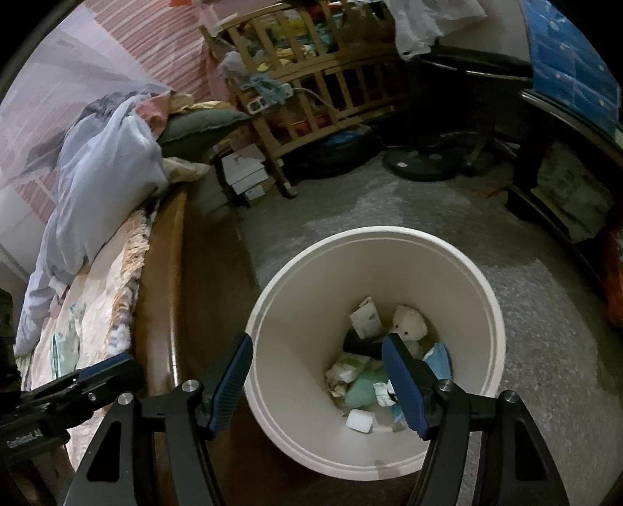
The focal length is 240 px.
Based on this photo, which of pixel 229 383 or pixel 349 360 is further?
pixel 349 360

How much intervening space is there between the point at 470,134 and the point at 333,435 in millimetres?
1168

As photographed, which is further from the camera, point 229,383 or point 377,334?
point 377,334

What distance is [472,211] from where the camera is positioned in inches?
25.71

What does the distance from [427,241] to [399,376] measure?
7.34 inches

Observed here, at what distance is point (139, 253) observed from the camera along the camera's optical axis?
0.904 ft

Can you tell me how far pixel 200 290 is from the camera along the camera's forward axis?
0.27m

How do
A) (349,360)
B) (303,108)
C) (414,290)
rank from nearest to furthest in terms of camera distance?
(414,290)
(349,360)
(303,108)

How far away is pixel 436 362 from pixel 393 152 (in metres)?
0.91

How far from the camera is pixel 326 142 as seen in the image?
34.47 inches

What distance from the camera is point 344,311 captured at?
0.37m

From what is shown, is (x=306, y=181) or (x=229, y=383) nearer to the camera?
(x=229, y=383)

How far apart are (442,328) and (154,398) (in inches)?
13.63

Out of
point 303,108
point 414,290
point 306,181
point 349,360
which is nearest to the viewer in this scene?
point 414,290

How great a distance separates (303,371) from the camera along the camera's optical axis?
0.33 metres

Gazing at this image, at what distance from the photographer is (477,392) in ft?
0.51

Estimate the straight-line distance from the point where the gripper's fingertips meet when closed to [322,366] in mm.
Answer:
291

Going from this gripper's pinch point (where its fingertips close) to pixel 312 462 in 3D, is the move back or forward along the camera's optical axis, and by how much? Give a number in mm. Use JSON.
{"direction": "forward", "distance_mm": 24}

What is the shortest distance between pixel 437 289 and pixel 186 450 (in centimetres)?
29.7

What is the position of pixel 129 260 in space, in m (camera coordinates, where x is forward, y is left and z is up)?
(0.261, 0.255, 0.021)

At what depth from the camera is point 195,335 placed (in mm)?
208

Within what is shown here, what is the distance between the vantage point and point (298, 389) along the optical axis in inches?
11.51

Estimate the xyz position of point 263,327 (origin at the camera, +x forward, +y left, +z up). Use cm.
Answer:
(26.0, 5.6, -5.8)

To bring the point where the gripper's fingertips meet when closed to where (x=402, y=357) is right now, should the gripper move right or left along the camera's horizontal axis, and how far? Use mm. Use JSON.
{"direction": "right", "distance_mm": 36}

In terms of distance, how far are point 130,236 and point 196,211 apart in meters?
0.14

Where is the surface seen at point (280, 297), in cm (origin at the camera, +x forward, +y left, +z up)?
(28.0, 3.9, -2.7)

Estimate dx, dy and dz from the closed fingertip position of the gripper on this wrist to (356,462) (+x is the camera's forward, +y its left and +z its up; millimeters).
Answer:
(30, -36, -126)
